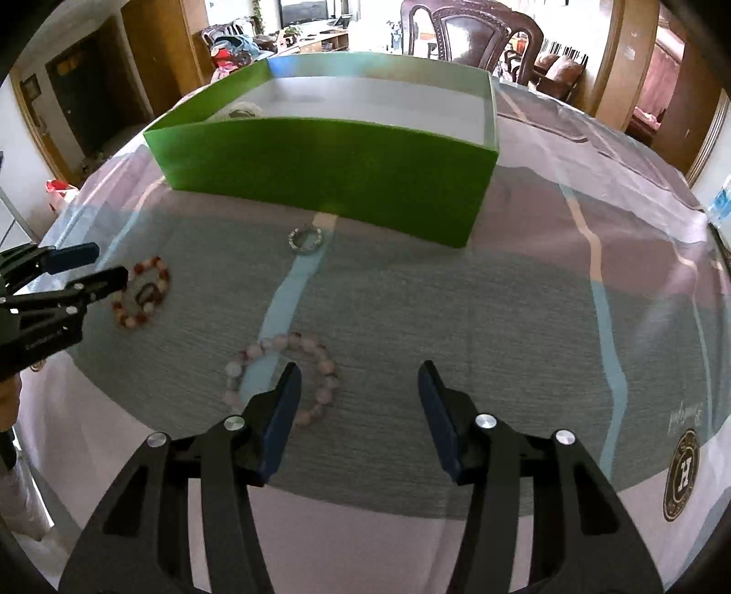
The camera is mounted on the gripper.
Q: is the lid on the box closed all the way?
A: The box is actually open at the top, with no lid on it.
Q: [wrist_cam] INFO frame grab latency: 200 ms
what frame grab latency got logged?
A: 200 ms
Q: Farther one, pixel <336, 495> or pixel <385, 108>?
A: pixel <385, 108>
Q: Determine the distance from pixel <385, 108> to the green box at pixel <329, 178>. Answer in cm. A rough figure will do. Just the number.
A: 20
Q: Guess how far pixel <429, 311> is from the lens. Answer in cm. A rough figure will do. Just the number.
A: 15
Q: Which is closer: the green box at pixel <329, 178>, pixel <341, 479>?
A: pixel <341, 479>
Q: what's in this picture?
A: A gripper's view of a cloth-covered table with beaded loops, a small ring and an open box on it.
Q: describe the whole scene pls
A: A dark two-fingered gripper reaches over a table covered with a striped cloth, with beaded loops, a small ring and an open box on it. Another black gripper comes in from the left. Behind the table there's a room with a carved wooden chair and doorways.
